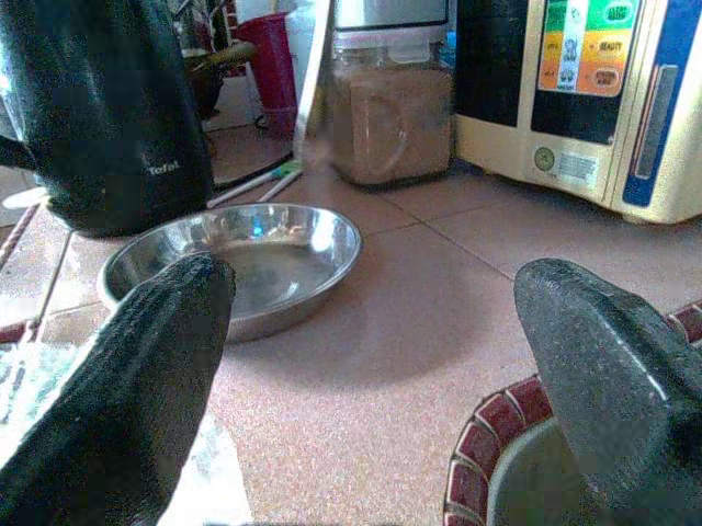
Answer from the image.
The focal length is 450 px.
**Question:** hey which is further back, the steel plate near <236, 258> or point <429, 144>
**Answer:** point <429, 144>

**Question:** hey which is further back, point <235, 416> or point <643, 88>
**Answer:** point <643, 88>

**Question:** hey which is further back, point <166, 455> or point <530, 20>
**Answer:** point <530, 20>

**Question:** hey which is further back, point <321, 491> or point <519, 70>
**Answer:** point <519, 70>

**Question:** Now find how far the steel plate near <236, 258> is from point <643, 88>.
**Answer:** about 292 mm

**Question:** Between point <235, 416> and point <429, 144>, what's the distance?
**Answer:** about 316 mm

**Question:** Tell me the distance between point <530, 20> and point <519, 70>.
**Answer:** about 36 mm

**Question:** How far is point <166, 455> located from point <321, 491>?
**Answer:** about 114 mm

